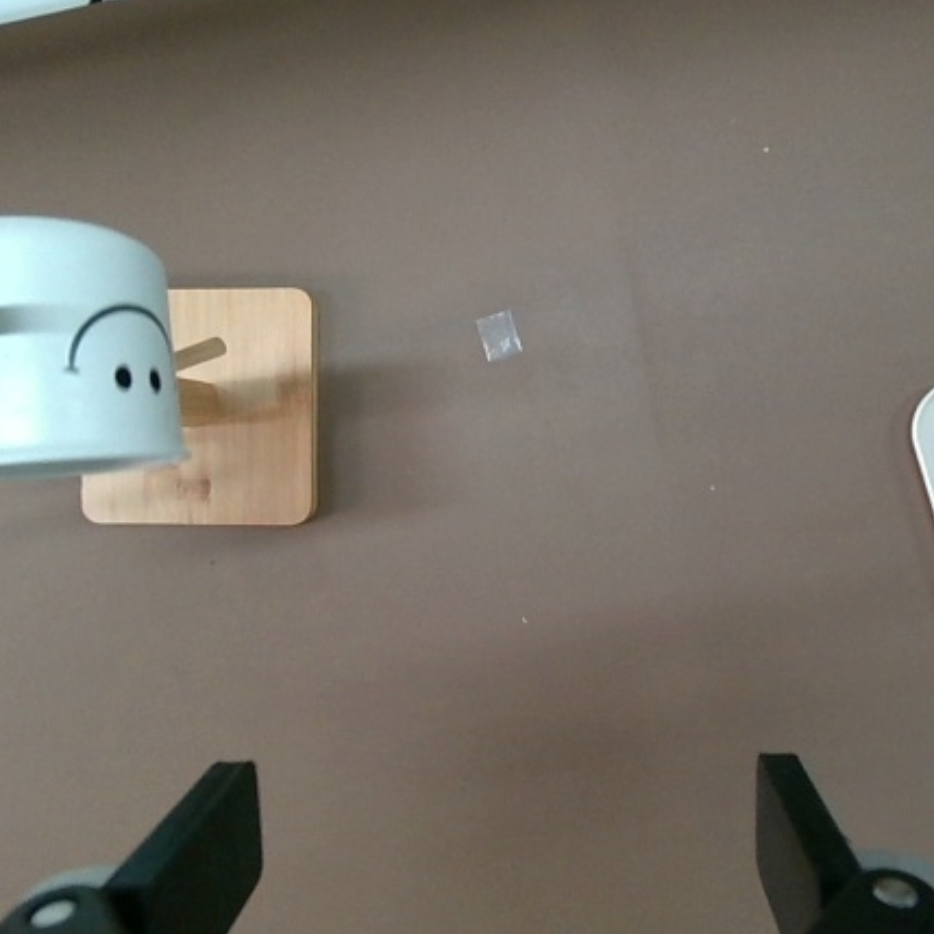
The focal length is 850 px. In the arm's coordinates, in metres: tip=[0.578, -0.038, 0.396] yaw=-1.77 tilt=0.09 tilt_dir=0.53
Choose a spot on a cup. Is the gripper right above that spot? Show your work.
Cup: at (38, 351)
Where the gripper would land: (589, 539)
Offset right in the image ≈ -0.175 m
Offset up in the image ≈ 0.099 m
Image right, in the arm's axes = (cos(yaw), sin(yaw)) = (cos(-1.77), sin(-1.77)) = (-0.198, -0.980)
Image up, in the arm's axes = (-sin(yaw), cos(yaw)) = (0.980, -0.198)
Move = offset right · image right + offset up · image up = -0.175 · (-0.198, -0.980) + 0.099 · (0.980, -0.198) = (0.132, 0.152) m
Goal = tip + move = (0.578, -0.038) + (0.132, 0.152) = (0.710, 0.114) m
Length of the move = √(0.132² + 0.152²) = 0.201 m
Lined up (within 0.02 m)? 0.201 ≥ 0.02, so no
